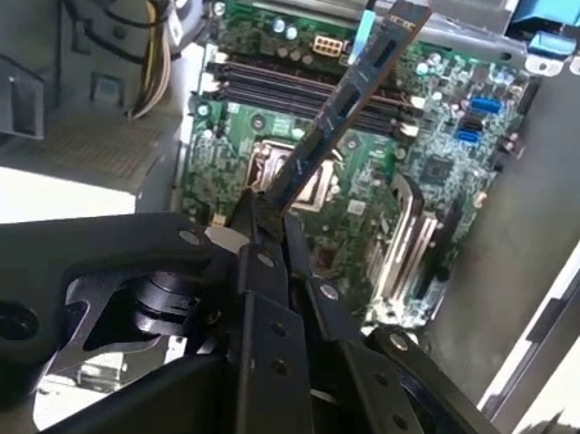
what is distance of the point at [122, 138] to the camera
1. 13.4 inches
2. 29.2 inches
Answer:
1.
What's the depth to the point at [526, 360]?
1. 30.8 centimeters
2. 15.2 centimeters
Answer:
1.
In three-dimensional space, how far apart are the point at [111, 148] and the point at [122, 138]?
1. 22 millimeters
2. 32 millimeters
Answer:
1.
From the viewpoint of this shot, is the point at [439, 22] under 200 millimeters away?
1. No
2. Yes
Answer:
1.
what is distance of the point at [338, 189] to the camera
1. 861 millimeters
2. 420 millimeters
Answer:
2.
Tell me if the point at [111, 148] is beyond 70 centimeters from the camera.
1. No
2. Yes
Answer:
1.
